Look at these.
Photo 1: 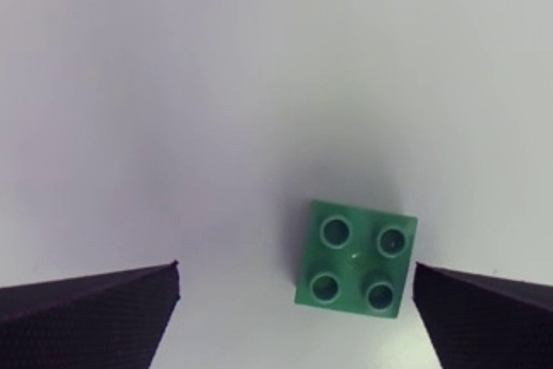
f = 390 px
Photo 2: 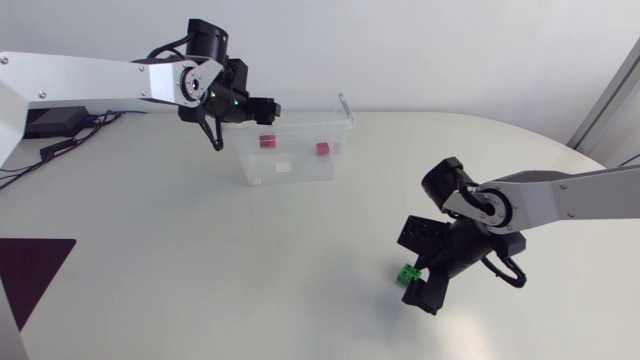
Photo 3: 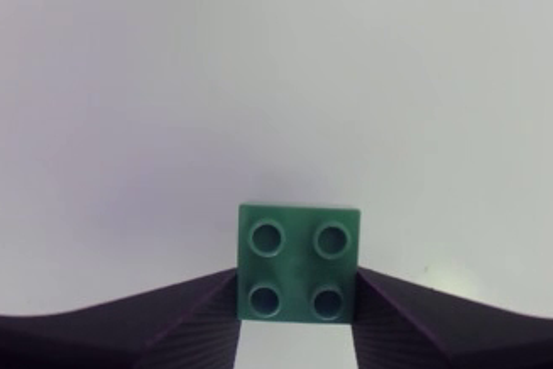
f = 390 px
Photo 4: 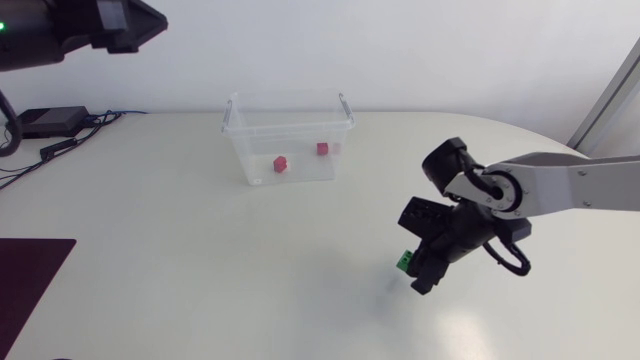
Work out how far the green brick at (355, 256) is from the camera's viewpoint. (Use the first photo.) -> 116 mm
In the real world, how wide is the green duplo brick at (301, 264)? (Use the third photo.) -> 32 mm
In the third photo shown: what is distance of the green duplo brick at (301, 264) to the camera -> 99 mm
